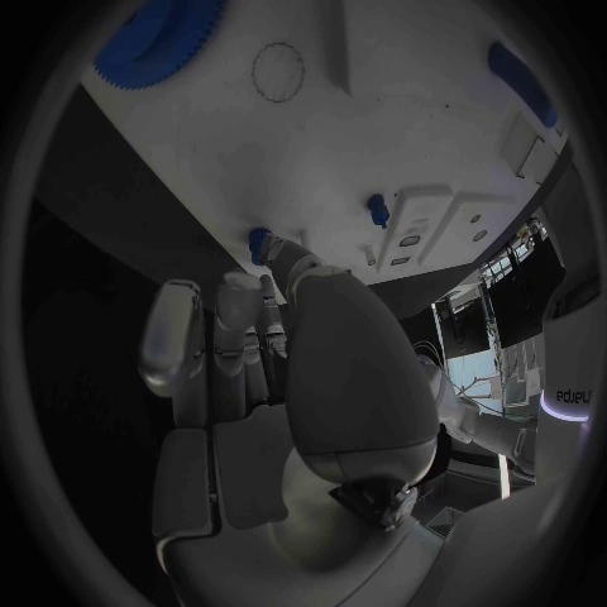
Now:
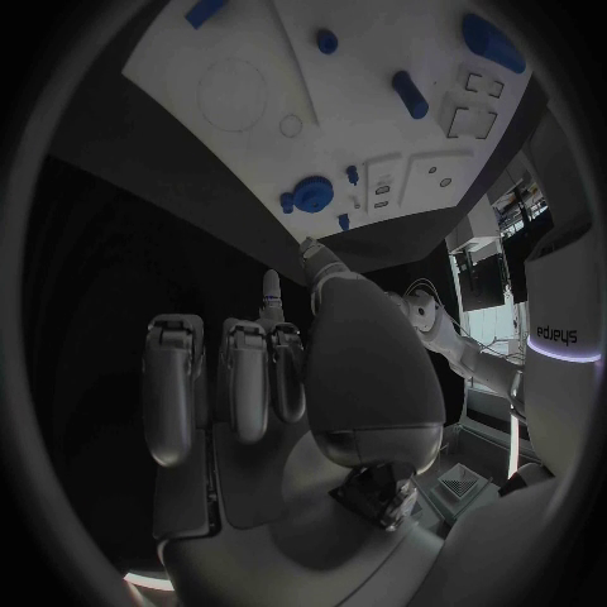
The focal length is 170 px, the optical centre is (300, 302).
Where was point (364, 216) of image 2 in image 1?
[374, 275]
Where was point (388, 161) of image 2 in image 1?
[434, 196]
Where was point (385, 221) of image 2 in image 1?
[392, 281]
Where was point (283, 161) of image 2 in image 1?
[257, 160]
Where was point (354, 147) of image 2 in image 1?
[393, 159]
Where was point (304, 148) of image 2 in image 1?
[302, 136]
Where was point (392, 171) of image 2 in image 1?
[432, 214]
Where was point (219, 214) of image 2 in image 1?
[155, 252]
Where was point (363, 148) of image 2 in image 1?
[405, 165]
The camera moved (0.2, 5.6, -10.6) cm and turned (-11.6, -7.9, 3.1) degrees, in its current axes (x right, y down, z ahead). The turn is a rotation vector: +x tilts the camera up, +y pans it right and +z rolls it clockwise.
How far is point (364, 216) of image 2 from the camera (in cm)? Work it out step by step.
Match in image 1: (374, 275)
Lens distortion: too large to triangulate
Depth by eye ≈ 31.6 cm
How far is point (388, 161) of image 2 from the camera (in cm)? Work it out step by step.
Match in image 1: (434, 196)
Lens distortion: too large to triangulate
Depth by eye ≈ 17.7 cm
